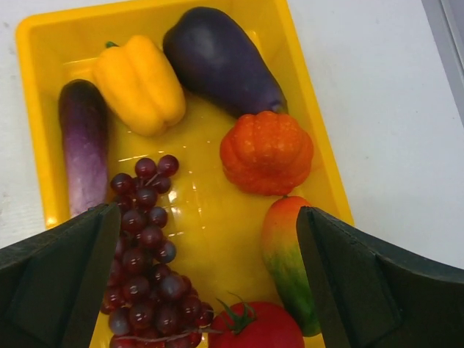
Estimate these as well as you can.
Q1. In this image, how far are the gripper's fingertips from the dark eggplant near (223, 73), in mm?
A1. 167 mm

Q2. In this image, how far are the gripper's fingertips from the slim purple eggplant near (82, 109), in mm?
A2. 188 mm

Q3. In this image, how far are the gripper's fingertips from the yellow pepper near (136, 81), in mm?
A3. 164 mm

